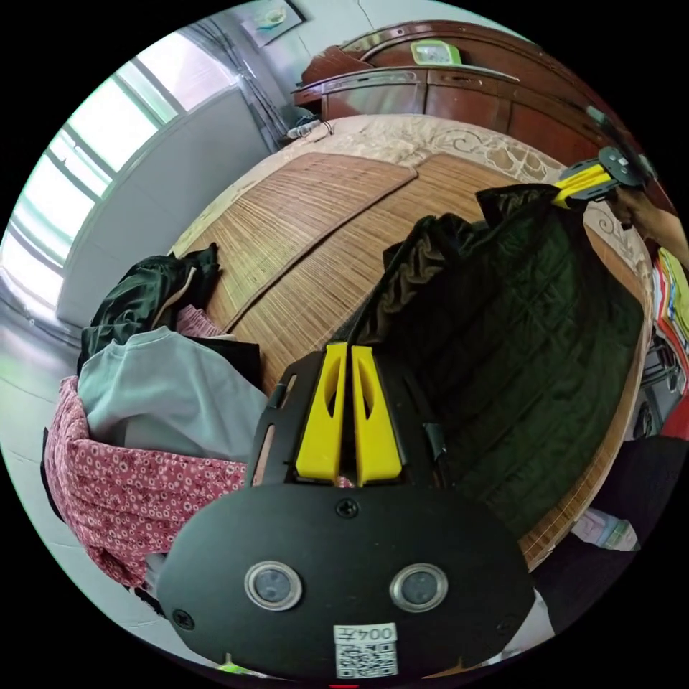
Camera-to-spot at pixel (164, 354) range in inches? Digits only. 8.8
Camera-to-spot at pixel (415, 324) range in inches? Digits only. 9.5
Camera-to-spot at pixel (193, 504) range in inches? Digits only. 6.8
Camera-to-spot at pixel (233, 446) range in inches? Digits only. 9.1
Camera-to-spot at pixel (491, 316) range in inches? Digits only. 8.6
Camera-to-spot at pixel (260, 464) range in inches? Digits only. 2.4
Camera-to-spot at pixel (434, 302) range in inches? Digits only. 9.5
